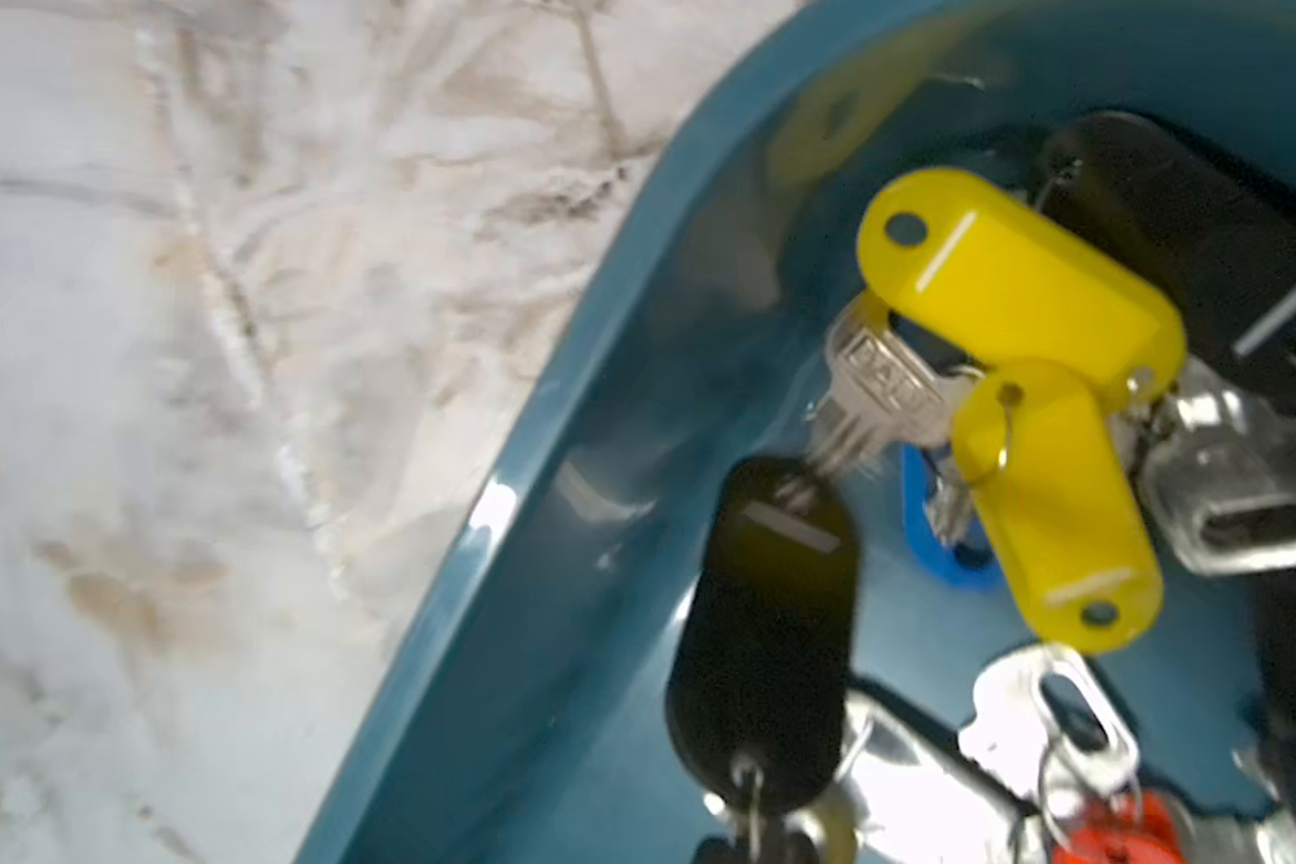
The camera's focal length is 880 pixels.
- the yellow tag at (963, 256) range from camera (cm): 12.2
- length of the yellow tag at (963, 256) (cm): 4.8
